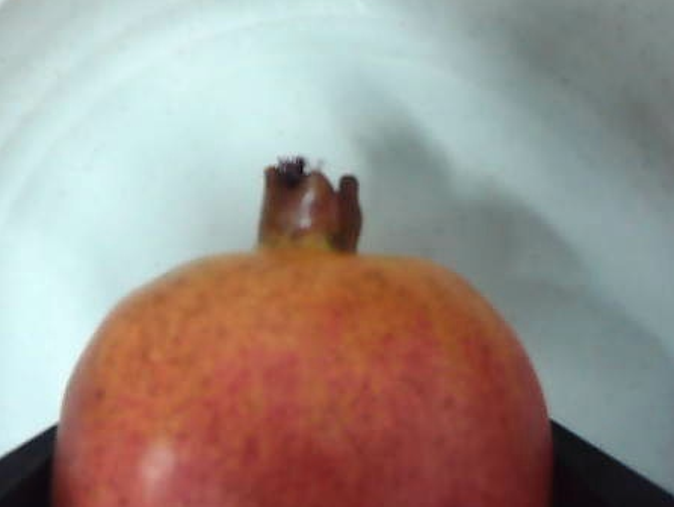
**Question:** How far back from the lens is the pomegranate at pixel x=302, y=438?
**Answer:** 76 mm

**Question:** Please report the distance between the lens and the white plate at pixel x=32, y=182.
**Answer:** 156 mm

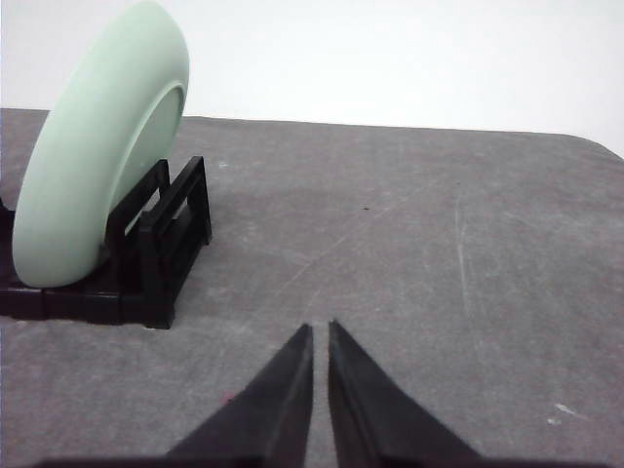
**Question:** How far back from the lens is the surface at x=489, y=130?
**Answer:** 704 mm

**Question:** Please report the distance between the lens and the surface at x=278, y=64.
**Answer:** 664 mm

